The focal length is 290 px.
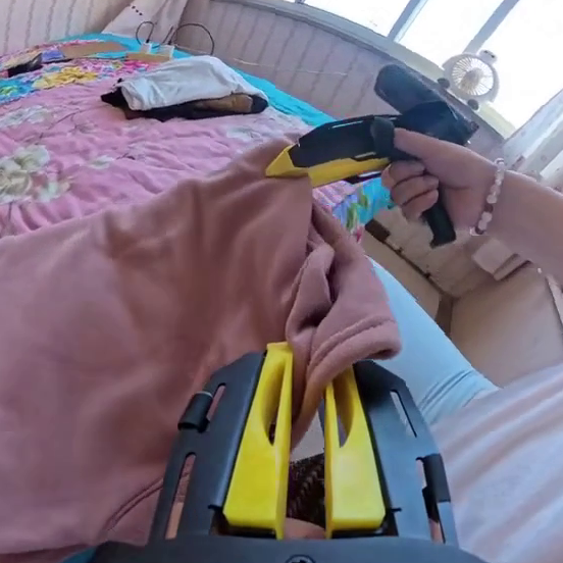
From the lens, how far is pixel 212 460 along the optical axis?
0.065 meters

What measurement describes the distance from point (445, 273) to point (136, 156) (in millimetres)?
1963

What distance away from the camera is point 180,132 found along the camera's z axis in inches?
23.93

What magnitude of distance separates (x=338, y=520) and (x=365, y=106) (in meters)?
1.866

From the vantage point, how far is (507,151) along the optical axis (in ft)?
3.698

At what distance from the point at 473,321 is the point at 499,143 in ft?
3.432

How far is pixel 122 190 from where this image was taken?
38.6cm

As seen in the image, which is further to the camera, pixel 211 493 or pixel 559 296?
pixel 559 296

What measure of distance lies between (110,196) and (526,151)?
1694 millimetres

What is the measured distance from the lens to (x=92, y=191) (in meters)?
0.361

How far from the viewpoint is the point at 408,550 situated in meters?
0.036

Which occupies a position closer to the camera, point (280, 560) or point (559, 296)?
point (280, 560)

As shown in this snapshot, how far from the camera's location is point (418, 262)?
1.922m

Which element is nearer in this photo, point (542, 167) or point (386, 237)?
point (542, 167)

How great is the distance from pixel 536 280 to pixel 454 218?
1372 millimetres

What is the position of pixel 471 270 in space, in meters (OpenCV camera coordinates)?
(1.281, -0.126, 1.695)

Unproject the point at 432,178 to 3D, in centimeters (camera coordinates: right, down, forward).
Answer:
(12.5, -9.3, 22.0)

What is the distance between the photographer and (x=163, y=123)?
0.623 m

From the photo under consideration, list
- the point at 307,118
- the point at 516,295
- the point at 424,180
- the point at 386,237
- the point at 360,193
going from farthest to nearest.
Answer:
the point at 386,237
the point at 516,295
the point at 307,118
the point at 360,193
the point at 424,180

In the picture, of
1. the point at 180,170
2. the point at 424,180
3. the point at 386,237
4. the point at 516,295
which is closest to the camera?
the point at 424,180

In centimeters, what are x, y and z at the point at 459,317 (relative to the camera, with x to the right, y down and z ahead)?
(117.9, 19.8, 166.3)

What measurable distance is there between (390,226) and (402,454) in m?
2.014

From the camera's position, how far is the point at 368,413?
7.8 cm
